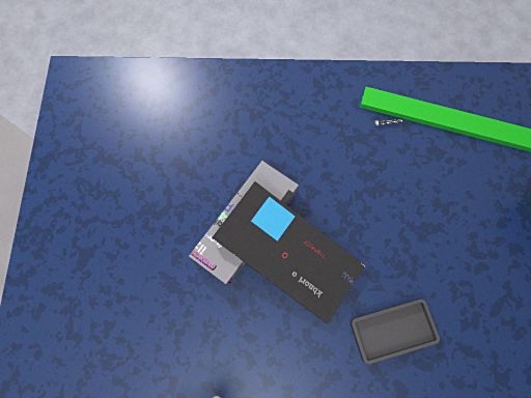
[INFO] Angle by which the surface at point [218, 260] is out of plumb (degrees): 90 degrees
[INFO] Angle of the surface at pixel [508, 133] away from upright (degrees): 90 degrees
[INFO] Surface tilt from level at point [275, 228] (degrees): 13 degrees
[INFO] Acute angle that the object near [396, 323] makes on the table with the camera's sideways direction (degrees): 16 degrees
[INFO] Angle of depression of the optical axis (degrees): 74 degrees
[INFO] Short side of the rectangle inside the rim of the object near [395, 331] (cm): 3.9 cm
